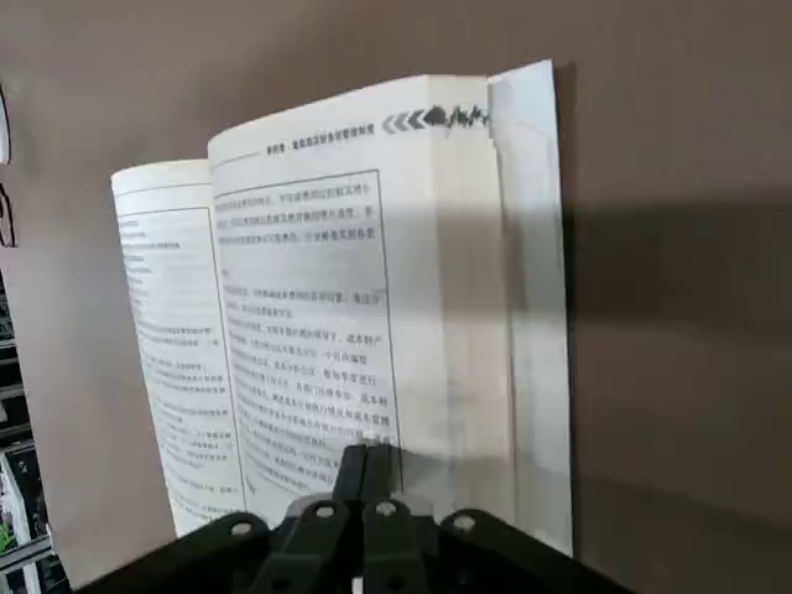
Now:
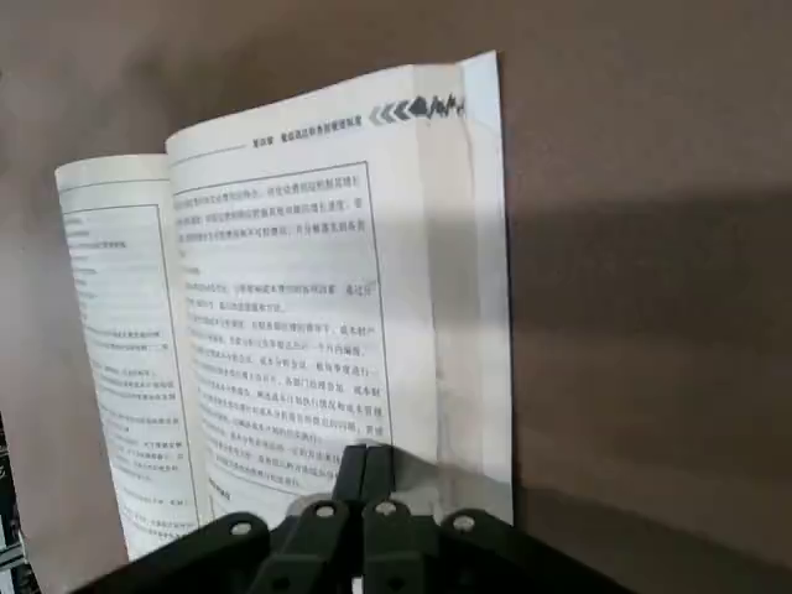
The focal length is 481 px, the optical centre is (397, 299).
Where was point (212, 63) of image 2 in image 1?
[261, 72]
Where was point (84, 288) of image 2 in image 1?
[140, 287]
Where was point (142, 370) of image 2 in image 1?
[195, 364]
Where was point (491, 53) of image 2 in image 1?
[547, 61]
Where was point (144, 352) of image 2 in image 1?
[196, 347]
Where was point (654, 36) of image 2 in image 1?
[709, 50]
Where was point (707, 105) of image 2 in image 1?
[761, 114]
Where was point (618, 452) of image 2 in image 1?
[670, 436]
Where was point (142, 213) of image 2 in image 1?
[195, 215]
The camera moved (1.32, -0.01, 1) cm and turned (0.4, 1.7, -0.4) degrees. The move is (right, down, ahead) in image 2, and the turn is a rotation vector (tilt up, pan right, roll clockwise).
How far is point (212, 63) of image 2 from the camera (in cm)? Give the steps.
In image 1: (261, 72)
Lens distortion: small
Without the rotation = (261, 72) rotated by (-0.4, -1.7, 0.4) degrees = (248, 73)
Shift in x = 248 - 212 = 36 px
Pixels from centre = 248 - 397 = -149 px
Depth = (focal length · move right - pixels from centre · move ahead) / shift = (481 · 1.32 - (-149) · 1) / 36 = (634.92 - (-149)) / 36 = 783.92 / 36 = 21.8 cm
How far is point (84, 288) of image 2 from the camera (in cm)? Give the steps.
In image 1: (140, 287)
Lens distortion: small
Without the rotation = (140, 287) rotated by (-0.4, -1.7, 0.4) degrees = (121, 288)
Shift in x = 121 - 84 = 37 px
Pixels from centre = 121 - 397 = -276 px
Depth = (focal length · move right - pixels from centre · move ahead) / shift = (481 · 1.32 - (-276) · 1) / 37 = (634.92 - (-276)) / 37 = 910.92 / 37 = 24.6 cm
